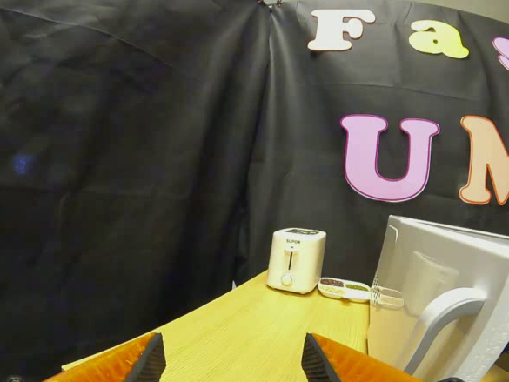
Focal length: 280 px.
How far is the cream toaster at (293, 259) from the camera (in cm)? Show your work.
Actual span ≈ 13.3 cm
Edge pixels: (269, 256), (322, 264)
Span in pixels = √((322 - 269)² + (264 - 256)²) = 54 px
Distance = focal length × actual span / span in pixels = 280 × 13.3 / 54 = 69.0 cm
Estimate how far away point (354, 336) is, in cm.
42.9
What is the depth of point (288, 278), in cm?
64.5
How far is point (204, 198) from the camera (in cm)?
77.0
